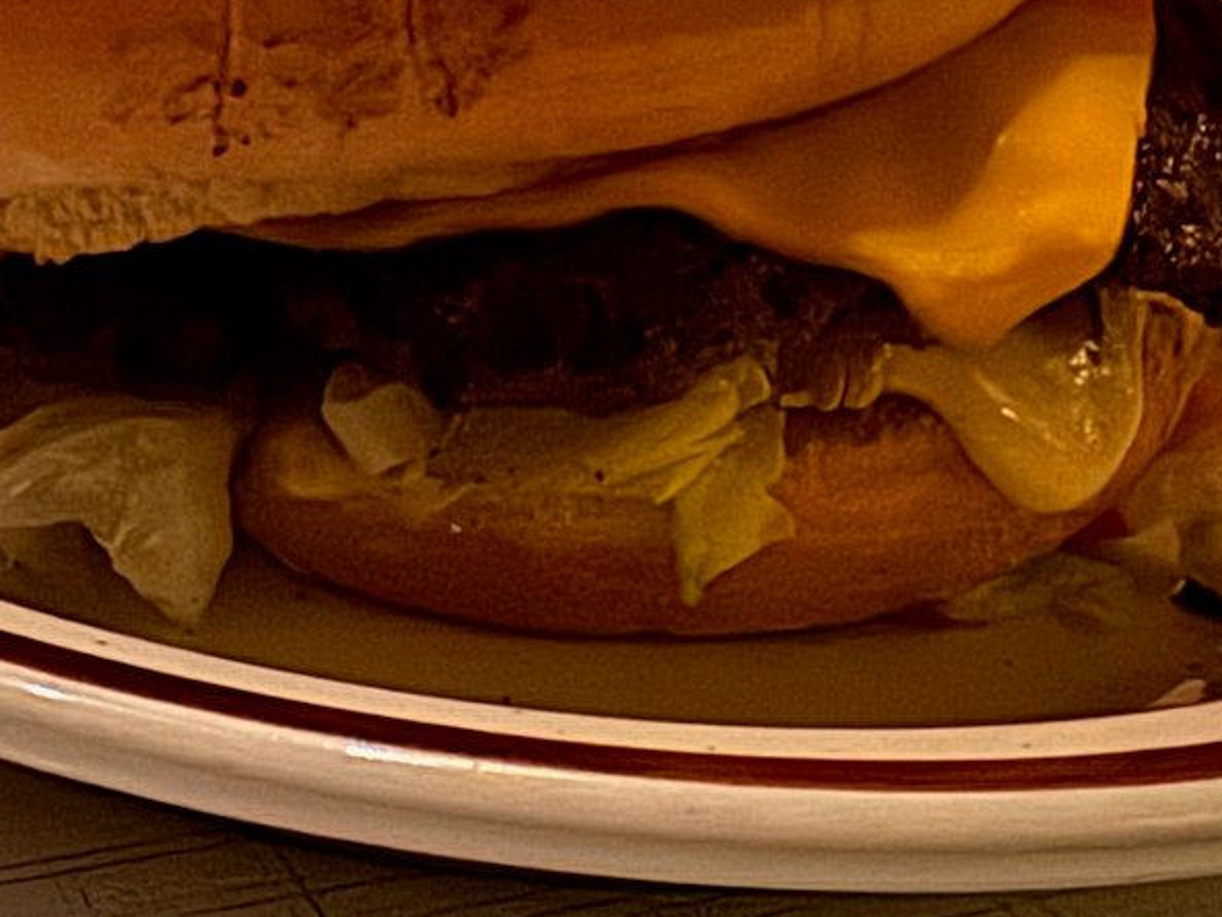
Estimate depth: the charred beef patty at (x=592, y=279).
About 0.248 m
